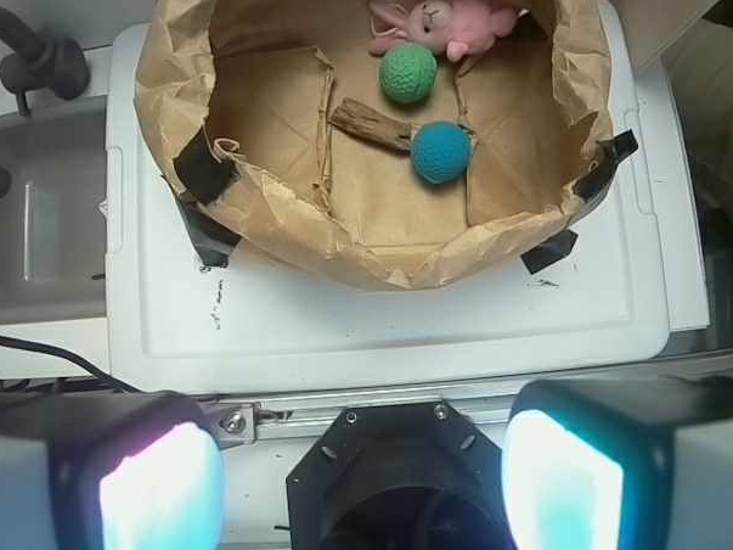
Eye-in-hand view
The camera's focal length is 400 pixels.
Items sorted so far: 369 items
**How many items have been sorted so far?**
So far, 369 items have been sorted.

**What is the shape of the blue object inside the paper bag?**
Round, like a ball

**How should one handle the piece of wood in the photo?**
It should be gripped gently around its middle, taking care to avoid splinters.

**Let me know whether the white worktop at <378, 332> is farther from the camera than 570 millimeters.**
No.

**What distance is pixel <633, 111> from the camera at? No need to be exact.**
Approx. 311 millimeters.

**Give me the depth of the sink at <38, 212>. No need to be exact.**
Approx. 298 millimeters.

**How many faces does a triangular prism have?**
A triangular prism has five faces.

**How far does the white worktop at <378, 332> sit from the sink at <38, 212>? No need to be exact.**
Approx. 291 millimeters.

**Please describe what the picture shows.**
The picture shows an open brown paper container holding a pink soft toy, two textured balls and a piece of wood, placed on a white plastic surface beside a grey sink, with parts of a gripper in the foreground.

